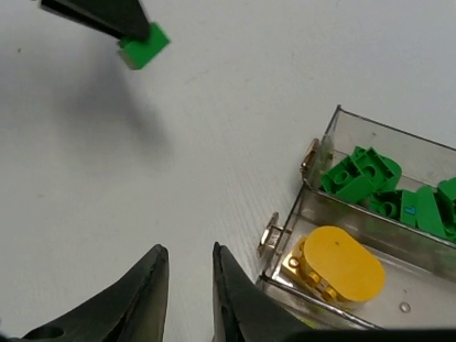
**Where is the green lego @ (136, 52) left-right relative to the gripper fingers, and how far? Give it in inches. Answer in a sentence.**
The lateral shift required before the jaws line up with the green lego @ (136, 52) is 1.9 in left.

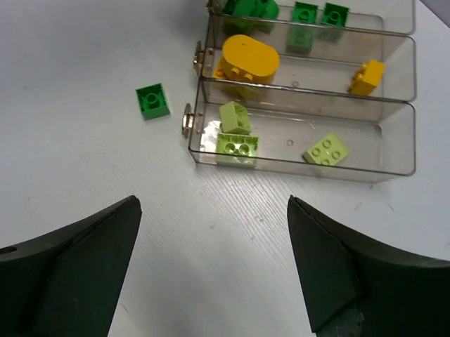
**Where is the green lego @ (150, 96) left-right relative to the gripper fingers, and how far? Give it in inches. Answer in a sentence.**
The lateral shift required before the jaws line up with the green lego @ (150, 96) is 3.3 in left.

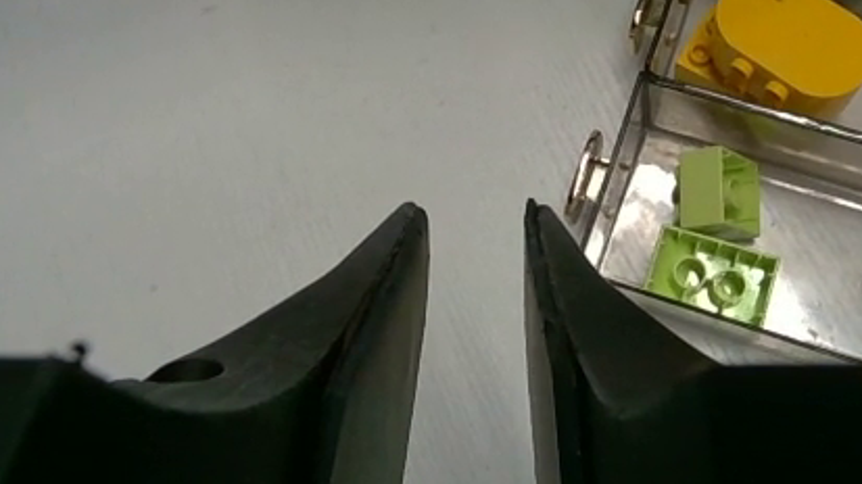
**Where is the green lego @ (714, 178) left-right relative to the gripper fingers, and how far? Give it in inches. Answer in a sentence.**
The lateral shift required before the jaws line up with the green lego @ (714, 178) is 3.4 in right.

